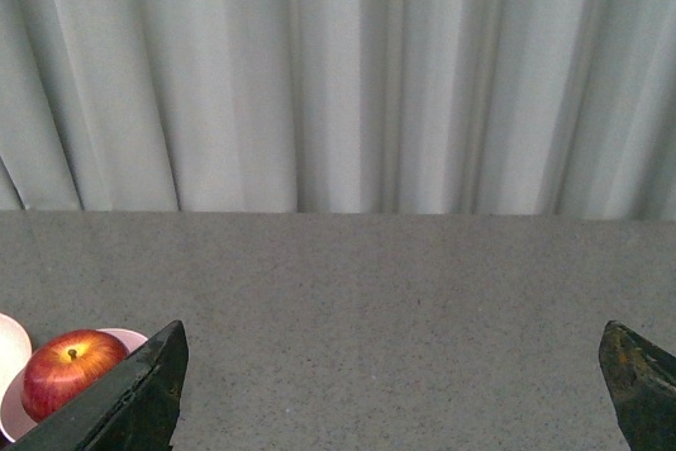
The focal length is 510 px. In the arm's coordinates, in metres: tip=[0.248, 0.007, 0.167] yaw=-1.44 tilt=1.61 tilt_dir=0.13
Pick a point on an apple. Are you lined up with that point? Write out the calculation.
Apple: at (79, 356)
Going straight down, the gripper lands: below the picture
Gap right in the picture ≈ -0.209 m
Gap up in the picture ≈ 0.204 m
Picture right, in the arm's axes = (cos(yaw), sin(yaw)) = (cos(-1.44), sin(-1.44)) = (0.130, -0.991)
Picture up, in the arm's axes = (-sin(yaw), cos(yaw)) = (0.991, 0.130)
Move = gap right × picture right + gap up × picture up = -0.209 × (0.130, -0.991) + 0.204 × (0.991, 0.130) = (0.175, 0.234) m
Target = tip + move = (0.248, 0.007) + (0.175, 0.234) = (0.423, 0.241) m
Length of the move = √(0.175² + 0.234²) = 0.292 m
Lined up (within 0.02 m)? 0.292 ≥ 0.02, so no
